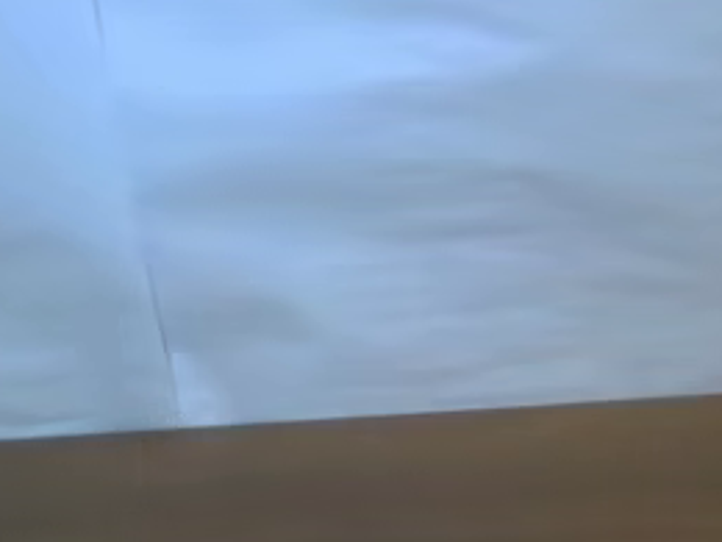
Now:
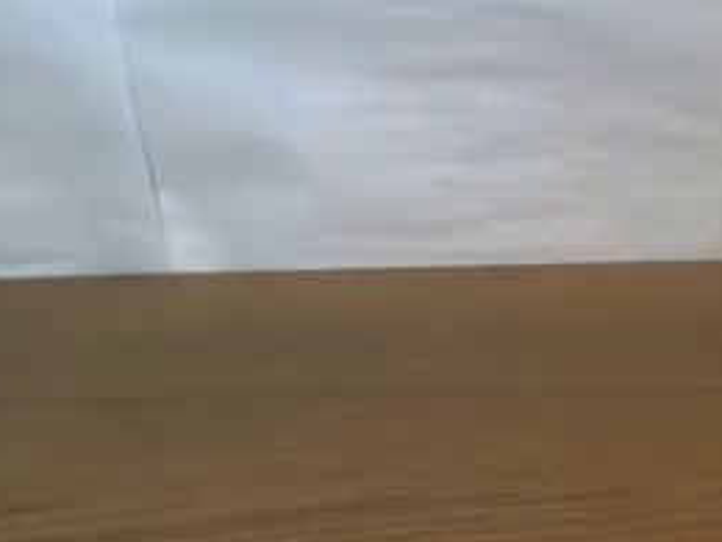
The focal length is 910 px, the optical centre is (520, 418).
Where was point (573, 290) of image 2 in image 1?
[570, 431]
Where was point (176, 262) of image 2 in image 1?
[187, 417]
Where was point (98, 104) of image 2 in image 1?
[111, 273]
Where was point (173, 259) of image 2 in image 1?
[184, 415]
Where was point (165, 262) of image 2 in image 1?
[176, 418]
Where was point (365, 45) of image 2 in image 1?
[363, 211]
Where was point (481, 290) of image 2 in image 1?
[481, 434]
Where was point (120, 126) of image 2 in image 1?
[132, 293]
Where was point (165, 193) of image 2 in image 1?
[176, 353]
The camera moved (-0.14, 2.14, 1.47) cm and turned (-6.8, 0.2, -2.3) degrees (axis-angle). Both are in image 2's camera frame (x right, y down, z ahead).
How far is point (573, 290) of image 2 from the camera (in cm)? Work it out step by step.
In image 1: (570, 431)
Lens distortion: small
With the camera's turn undone = (570, 431) rotated by (6.8, -0.2, 2.3) degrees = (569, 325)
Parallax in y = 325 − 290 = 35 px
Pixels from centre = 325 − 418 = -93 px
Depth = (focal length × move down − pixels from centre × move ahead) / parallax = (910 × 2.14 − (-93) × 1.47) / 35 = (1947.4 − (-136.71)) / 35 = 2084.11 / 35 = 59.5 cm
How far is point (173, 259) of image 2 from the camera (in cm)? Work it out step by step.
In image 1: (184, 415)
Lens distortion: small
With the camera's turn undone = (184, 415) rotated by (6.8, -0.2, 2.3) degrees = (180, 293)
Parallax in y = 293 − 259 = 34 px
Pixels from centre = 293 − 418 = -125 px
Depth = (focal length × move down − pixels from centre × move ahead) / parallax = (910 × 2.14 − (-125) × 1.47) / 34 = (1947.4 − (-183.75)) / 34 = 2131.15 / 34 = 62.7 cm
